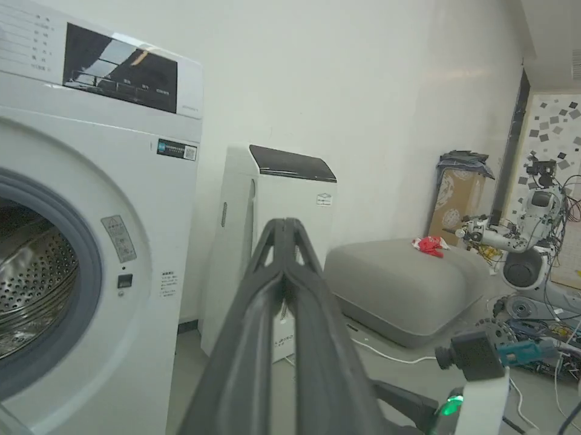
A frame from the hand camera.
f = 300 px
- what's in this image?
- A wrist-camera view of a room with a front-loading washing machine, a tall white appliance, a padded grey seat and some robot hardware, with a dark gripper in front.
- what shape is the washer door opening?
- It's round.
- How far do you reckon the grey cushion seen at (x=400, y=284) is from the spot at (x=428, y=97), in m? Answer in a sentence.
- The segment joining the grey cushion seen at (x=400, y=284) and the spot at (x=428, y=97) has a length of 1.35 metres.
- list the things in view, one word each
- washer, appliance, seat, cardboard, robot, cables, wall, floor, gripper
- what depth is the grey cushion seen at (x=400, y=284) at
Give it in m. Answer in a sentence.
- By my estimate, the grey cushion seen at (x=400, y=284) is 1.28 metres from the camera.
